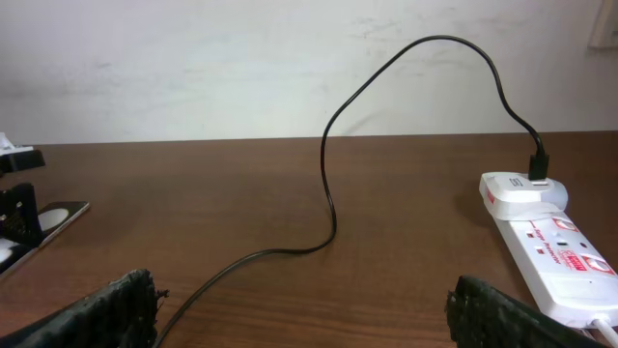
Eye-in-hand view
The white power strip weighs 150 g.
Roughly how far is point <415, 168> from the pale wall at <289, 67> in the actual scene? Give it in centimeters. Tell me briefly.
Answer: Around 29.1 cm.
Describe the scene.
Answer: A brown wooden surface stands against a pale wall, with a white power strip on the right and a plug fitted into it. A thin dark cord rises from the plug and curves down across the surface. Dark gripper fingers show at the bottom, and part of some black and white equipment is visible at the left edge.
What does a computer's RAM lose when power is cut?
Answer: Its stored data
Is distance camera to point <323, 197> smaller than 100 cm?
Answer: Yes
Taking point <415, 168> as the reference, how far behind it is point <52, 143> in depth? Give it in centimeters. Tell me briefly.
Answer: About 26.7 cm further away.
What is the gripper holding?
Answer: Nothing
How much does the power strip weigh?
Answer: The power strip weighs 150 g.
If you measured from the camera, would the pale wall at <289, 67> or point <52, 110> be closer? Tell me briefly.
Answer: The pale wall at <289, 67>.
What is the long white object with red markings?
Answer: A power strip
